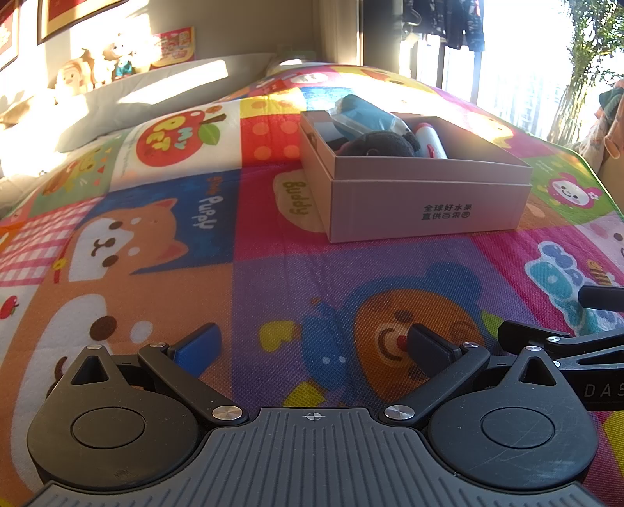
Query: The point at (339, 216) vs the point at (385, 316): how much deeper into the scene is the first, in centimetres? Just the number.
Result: 4.1
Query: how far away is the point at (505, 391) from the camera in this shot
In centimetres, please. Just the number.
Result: 6.0
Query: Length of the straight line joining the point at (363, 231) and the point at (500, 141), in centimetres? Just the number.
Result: 44.6
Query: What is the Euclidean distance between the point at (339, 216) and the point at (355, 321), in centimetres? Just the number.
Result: 8.0
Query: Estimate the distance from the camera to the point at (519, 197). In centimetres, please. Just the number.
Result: 21.8
